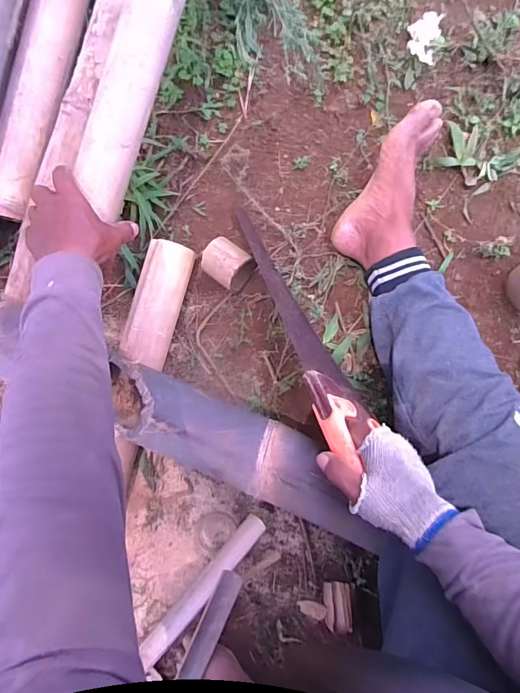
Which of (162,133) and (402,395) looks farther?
(162,133)

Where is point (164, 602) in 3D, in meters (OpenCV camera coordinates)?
(-0.152, 0.405, 0.670)

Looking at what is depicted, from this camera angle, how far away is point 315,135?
2.176 feet

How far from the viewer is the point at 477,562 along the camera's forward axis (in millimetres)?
388

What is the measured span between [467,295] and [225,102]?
48.6cm

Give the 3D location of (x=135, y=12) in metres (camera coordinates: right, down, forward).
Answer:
(-0.146, -0.393, 0.498)

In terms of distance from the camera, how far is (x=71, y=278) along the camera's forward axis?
1.362 ft

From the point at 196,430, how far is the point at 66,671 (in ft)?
0.999

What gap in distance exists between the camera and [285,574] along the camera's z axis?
645 millimetres

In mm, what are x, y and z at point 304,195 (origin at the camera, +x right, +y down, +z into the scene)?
(69, -237, 662)

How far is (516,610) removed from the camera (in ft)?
1.192

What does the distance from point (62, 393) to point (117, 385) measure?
0.915 ft

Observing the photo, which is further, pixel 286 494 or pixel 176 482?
pixel 176 482

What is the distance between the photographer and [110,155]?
0.511 metres

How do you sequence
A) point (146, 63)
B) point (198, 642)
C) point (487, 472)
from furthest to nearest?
point (198, 642) > point (146, 63) > point (487, 472)

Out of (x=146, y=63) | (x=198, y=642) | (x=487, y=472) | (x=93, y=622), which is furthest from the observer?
(x=198, y=642)

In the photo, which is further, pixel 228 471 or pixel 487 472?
pixel 228 471

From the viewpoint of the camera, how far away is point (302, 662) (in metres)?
0.629

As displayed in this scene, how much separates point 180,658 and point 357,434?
477 millimetres

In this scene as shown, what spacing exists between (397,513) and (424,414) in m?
0.137

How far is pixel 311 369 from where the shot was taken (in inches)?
21.13

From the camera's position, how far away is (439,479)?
1.561ft

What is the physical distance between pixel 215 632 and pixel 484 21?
983 millimetres
